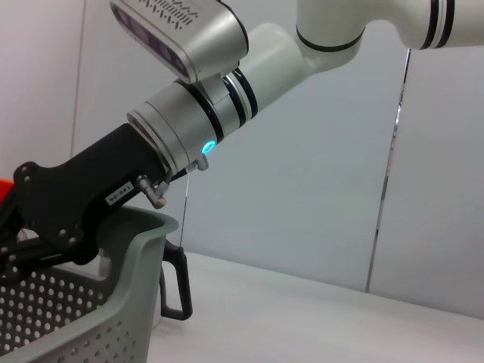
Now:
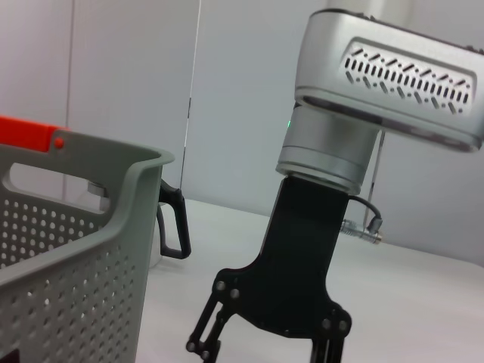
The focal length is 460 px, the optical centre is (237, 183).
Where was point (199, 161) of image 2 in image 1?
[201, 214]
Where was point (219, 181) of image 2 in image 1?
[221, 235]
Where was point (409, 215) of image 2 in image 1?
[415, 271]
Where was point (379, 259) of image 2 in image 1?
[386, 318]
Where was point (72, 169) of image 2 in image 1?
hidden
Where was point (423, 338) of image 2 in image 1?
out of view
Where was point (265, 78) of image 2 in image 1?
[267, 133]
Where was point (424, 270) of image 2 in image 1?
[433, 329]
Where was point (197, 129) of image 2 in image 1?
[199, 182]
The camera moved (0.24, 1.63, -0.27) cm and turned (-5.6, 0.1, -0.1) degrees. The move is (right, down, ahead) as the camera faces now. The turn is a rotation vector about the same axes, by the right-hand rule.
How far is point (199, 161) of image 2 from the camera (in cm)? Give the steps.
Same point in image 1: (201, 214)
Lens distortion: small
With the camera's turn undone = (201, 214) rotated by (5.6, -0.1, 0.1) degrees = (200, 169)
Disparity in y = 169 − 161 = 8 px, too small to triangulate
Depth ≈ 96.0 cm
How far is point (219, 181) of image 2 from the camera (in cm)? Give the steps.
Same point in image 1: (221, 235)
Lens distortion: small
With the camera's turn undone = (221, 235) rotated by (5.6, -0.1, 0.1) degrees = (220, 190)
Disparity in y = 190 − 181 = 9 px, too small to triangulate
Depth ≈ 95.4 cm
